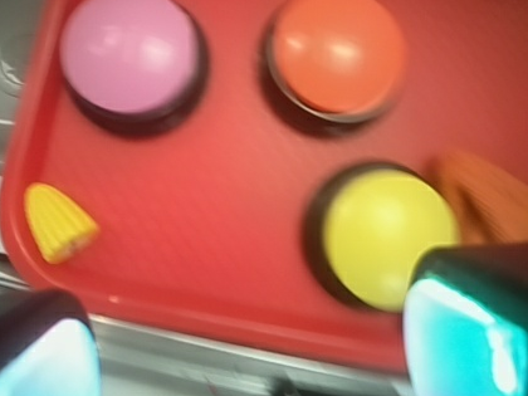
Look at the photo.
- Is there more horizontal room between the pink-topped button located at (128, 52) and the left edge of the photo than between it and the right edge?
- no
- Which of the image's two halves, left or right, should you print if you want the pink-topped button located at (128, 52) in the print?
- left
